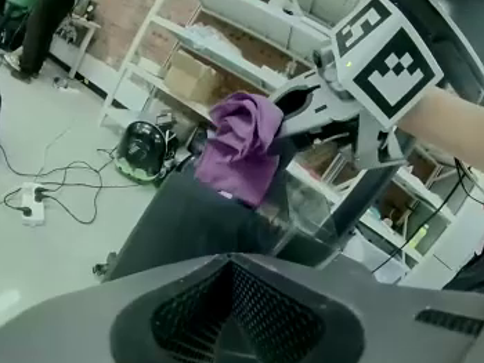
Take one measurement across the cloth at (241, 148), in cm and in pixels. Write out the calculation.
Actual size ~ 10.2 cm
Edges: (230, 192), (255, 95)
Size in pixels = sqrt((255 - 230)**2 + (192 - 95)**2) = 100 px
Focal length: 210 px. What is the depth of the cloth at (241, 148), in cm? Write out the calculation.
Depth = focal length * actual size / size in pixels = 210 * 10.2 / 100 = 21.4 cm
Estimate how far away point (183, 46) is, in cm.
203.1
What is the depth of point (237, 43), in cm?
195.8
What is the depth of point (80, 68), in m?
2.367
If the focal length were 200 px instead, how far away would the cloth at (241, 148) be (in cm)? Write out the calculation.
Depth = focal length * actual size / size in pixels = 200 * 10.2 / 100 = 20.4 cm
